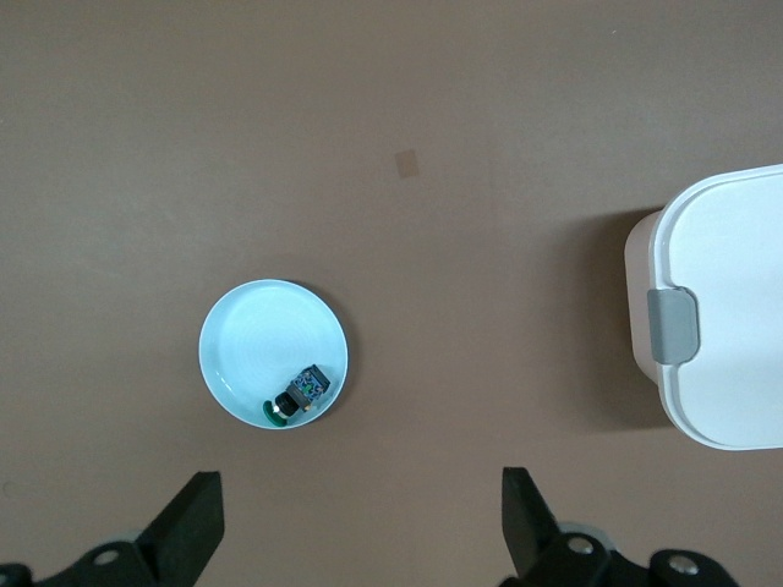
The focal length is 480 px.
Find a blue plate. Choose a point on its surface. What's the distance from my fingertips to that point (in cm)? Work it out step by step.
Where the fingertips would meet: at (365, 477), depth: about 16.4 cm
Blue plate: at (250, 338), depth: about 59.1 cm
Ahead = object depth - fingertip depth = 59.1 - 16.4 = 42.7 cm
Right of the fingertips: about -17.1 cm
Down from the fingertips: about -1.3 cm
Total distance = sqrt(ahead^2 + right^2 + down^2) = sqrt(42.7^2 + (-17.1)^2 + (-1.3)^2) = 46.0 cm
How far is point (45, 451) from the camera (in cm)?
63.9
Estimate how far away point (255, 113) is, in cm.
56.2
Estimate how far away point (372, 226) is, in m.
0.564
